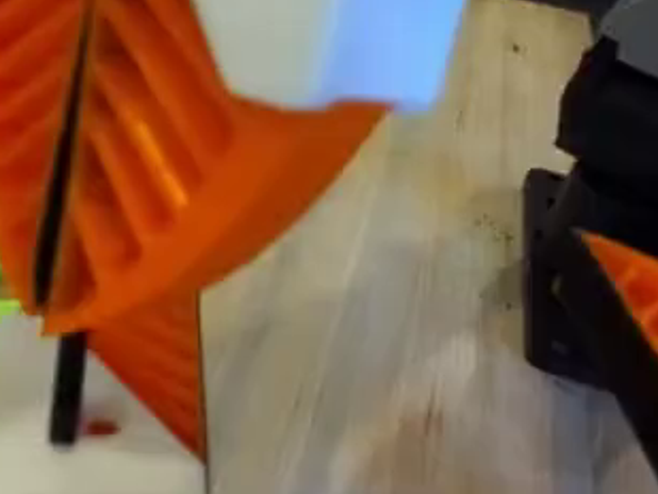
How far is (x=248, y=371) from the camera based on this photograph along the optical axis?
381mm

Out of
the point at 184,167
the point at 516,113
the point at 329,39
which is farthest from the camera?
the point at 516,113

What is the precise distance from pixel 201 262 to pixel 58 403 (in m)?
0.04

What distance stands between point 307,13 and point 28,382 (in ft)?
0.32

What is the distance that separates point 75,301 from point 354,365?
10.99 inches

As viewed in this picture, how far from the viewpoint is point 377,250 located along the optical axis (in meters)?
0.48

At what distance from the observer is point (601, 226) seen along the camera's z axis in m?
0.45

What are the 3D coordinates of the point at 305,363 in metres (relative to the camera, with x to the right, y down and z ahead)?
(-0.012, 0.058, 0.395)

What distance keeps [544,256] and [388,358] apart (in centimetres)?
13.1

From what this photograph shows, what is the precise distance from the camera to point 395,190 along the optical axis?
0.54 meters

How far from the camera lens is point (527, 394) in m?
0.41

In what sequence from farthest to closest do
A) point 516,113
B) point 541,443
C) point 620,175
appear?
point 516,113 → point 620,175 → point 541,443

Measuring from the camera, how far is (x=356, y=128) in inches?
4.55

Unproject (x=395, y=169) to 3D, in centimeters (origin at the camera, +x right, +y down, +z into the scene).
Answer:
(4.5, -5.5, 56.3)

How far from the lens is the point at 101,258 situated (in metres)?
0.13

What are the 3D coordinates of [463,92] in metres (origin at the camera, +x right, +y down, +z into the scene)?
(0.112, -0.132, 0.686)

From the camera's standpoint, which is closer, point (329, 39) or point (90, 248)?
point (329, 39)

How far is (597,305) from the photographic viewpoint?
19.9 cm

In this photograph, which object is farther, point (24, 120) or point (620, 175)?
point (620, 175)

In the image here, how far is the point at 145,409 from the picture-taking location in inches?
5.14

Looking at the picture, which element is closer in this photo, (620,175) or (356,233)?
(620,175)

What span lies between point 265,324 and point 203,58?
1.006 ft

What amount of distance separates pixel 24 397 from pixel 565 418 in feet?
1.04
